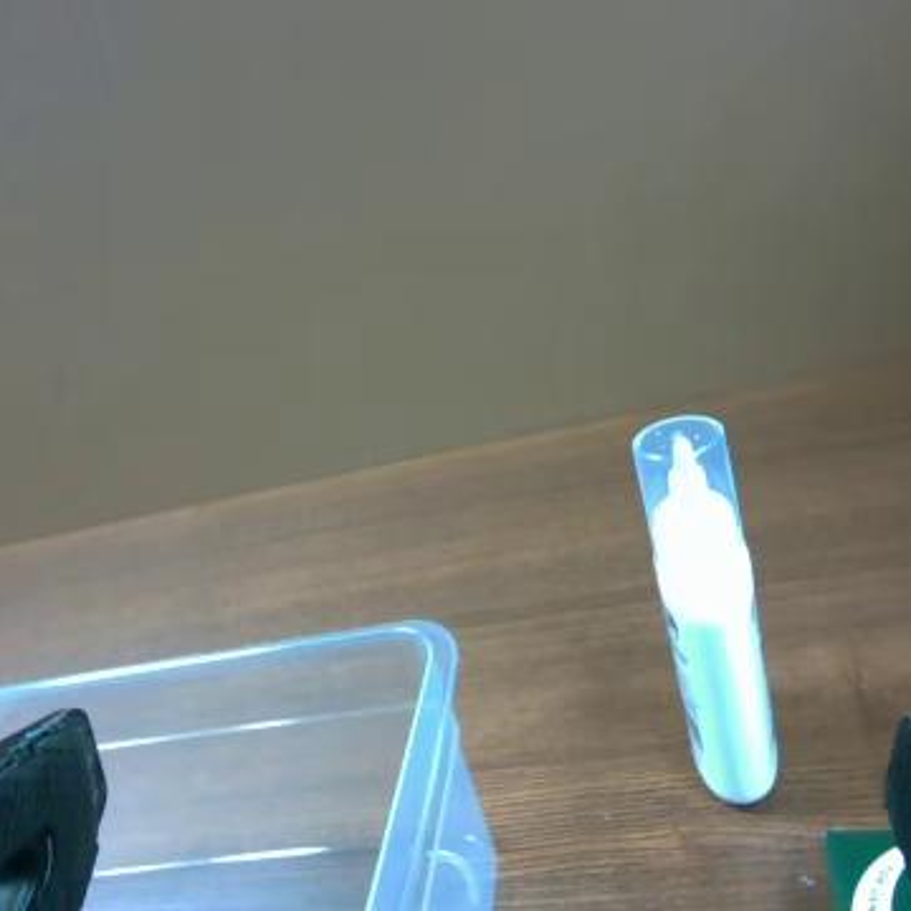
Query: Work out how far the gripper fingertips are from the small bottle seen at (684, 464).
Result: The distance separating the small bottle from the fingertips is 17.7 centimeters.
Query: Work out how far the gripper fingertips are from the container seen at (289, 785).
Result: The distance separating the container seen at (289, 785) from the fingertips is 26.0 centimeters.
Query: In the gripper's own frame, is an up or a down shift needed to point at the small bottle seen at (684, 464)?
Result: For pointing at the small bottle seen at (684, 464), the required vertical shift in the gripper's own frame is down.
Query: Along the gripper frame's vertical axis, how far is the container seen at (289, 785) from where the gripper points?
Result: The up/down move of the end effector in its own frame that lines it up with the container seen at (289, 785) is 18.0 centimeters down.
